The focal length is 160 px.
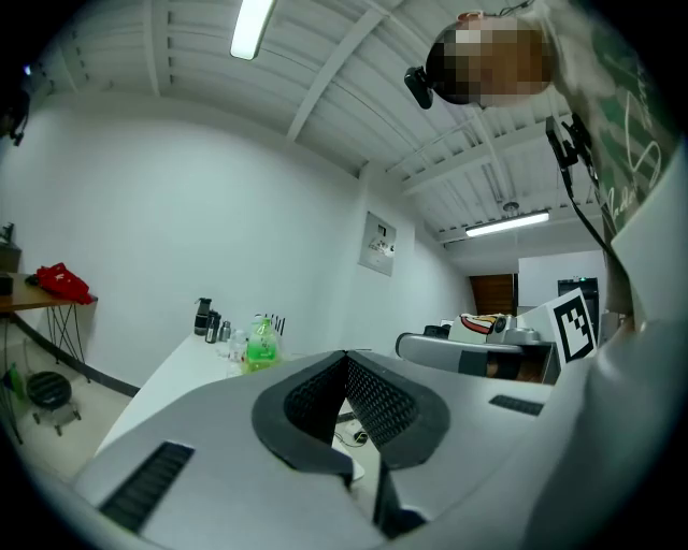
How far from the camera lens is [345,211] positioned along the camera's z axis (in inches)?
68.09

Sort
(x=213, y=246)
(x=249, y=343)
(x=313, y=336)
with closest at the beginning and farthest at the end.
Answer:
1. (x=249, y=343)
2. (x=213, y=246)
3. (x=313, y=336)

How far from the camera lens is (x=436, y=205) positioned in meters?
2.302

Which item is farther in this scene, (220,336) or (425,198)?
(425,198)

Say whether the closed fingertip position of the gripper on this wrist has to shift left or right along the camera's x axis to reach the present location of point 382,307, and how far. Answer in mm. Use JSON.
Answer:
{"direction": "right", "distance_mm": 382}

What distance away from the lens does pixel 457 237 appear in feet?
9.018

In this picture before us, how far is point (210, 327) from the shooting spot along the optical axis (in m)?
0.787

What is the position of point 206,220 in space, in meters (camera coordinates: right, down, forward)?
(-1.065, -0.406, 1.004)

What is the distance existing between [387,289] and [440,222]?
199.5cm

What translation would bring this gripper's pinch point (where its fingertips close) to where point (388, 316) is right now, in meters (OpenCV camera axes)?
(0.467, 0.417, 1.585)

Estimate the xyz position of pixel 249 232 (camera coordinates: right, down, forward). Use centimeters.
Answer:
(-76.8, -33.0, 119.2)

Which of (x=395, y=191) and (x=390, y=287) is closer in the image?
(x=390, y=287)

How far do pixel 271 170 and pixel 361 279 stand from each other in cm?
135.0

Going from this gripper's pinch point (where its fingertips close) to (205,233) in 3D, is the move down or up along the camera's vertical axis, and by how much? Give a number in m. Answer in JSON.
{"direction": "up", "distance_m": 0.355}

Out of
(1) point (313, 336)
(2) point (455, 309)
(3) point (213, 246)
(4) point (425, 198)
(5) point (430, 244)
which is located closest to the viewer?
(3) point (213, 246)

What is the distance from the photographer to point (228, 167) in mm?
1079

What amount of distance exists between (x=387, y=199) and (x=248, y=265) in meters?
1.666

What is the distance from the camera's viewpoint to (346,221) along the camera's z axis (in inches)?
67.84

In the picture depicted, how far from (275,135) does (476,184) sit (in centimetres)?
249.1

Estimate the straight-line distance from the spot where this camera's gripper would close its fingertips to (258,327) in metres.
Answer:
0.597

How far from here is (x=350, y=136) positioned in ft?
4.931

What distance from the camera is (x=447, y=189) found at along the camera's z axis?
191.1 cm

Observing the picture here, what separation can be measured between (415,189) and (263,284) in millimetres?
2118

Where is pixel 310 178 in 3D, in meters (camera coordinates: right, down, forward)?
(-0.356, -0.973, 1.520)

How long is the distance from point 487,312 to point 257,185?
584.3cm

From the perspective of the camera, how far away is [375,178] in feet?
5.829

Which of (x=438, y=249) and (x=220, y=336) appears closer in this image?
(x=220, y=336)
